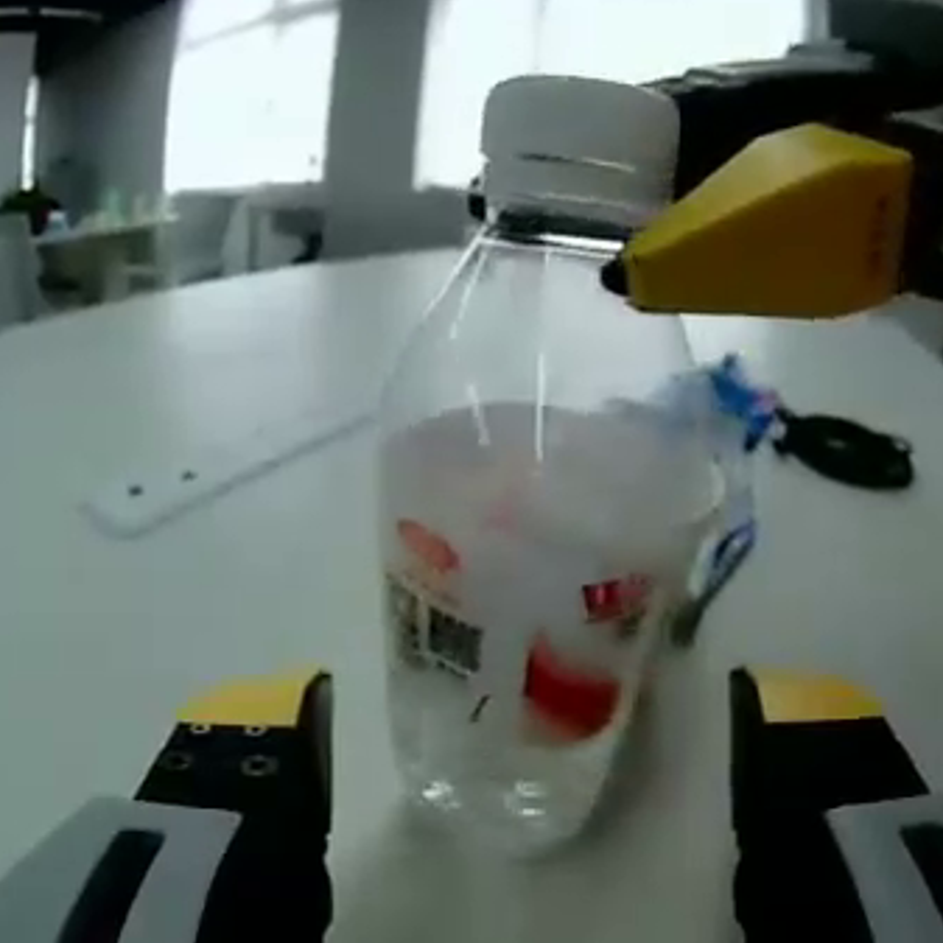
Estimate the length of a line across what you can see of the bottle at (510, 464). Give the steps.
Physical size ≈ 5.4 cm
Edges: (381, 464), (712, 464)
Size in pixels = 712 - 381 = 331 px
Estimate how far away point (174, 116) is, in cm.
334.2
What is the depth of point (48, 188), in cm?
432.0
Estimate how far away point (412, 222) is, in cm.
281.3
